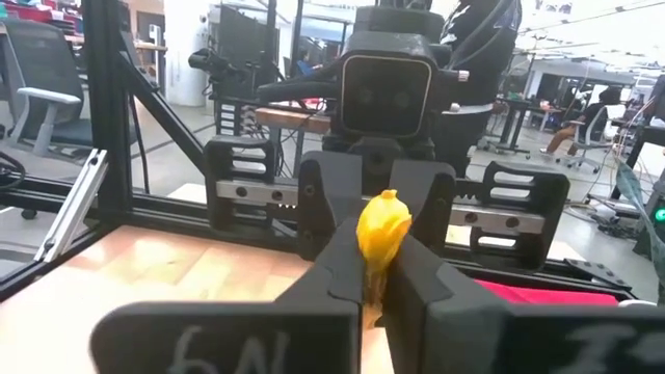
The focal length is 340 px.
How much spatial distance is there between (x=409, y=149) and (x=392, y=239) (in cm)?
11.6

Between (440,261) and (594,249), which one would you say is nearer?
(440,261)

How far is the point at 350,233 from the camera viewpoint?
0.306 feet

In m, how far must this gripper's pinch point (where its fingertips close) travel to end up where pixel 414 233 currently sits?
0.063

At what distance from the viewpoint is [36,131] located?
1.963 m

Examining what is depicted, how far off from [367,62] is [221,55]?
72.18 inches

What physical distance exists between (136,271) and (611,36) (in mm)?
5317

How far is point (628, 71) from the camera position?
3.941 m

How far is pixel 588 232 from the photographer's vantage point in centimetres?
304.9

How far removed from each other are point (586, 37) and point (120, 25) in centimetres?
520.9

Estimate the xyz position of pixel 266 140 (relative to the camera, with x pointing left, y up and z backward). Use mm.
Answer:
(37, 26, -191)

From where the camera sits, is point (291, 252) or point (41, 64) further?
point (41, 64)

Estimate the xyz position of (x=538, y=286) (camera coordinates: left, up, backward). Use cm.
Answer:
(-28.9, -14.0, -46.9)

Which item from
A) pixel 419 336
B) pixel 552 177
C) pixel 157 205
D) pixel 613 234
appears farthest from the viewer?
pixel 613 234

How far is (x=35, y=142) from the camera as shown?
1.904 metres

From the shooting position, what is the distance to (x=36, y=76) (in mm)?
2034

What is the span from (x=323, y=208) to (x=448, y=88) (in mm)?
92

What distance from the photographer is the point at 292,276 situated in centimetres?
42.4

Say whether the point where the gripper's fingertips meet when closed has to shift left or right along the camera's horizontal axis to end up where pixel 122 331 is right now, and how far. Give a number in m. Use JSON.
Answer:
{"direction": "left", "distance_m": 0.032}

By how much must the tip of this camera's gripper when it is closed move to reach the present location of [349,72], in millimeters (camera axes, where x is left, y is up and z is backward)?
(2, 77, -64)

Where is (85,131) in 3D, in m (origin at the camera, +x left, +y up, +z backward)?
(1.508, 0.335, -2.048)

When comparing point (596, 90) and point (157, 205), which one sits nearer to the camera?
point (157, 205)

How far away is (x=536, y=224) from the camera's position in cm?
17.7

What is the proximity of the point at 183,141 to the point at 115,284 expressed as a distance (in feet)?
0.618

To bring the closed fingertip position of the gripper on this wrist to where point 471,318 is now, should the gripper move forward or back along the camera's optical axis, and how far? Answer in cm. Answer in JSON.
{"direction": "back", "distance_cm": 6.3}

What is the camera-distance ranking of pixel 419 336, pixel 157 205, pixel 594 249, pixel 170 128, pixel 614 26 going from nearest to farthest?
1. pixel 419 336
2. pixel 170 128
3. pixel 157 205
4. pixel 594 249
5. pixel 614 26

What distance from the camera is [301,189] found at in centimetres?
17.3
